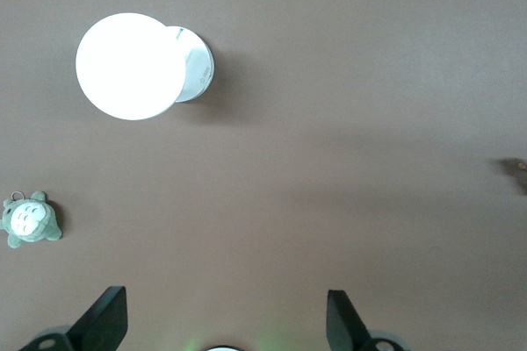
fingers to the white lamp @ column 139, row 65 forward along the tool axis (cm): 21.7
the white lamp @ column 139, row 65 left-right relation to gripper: left
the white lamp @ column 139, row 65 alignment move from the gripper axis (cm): 10.8 to the left / 16.9 up
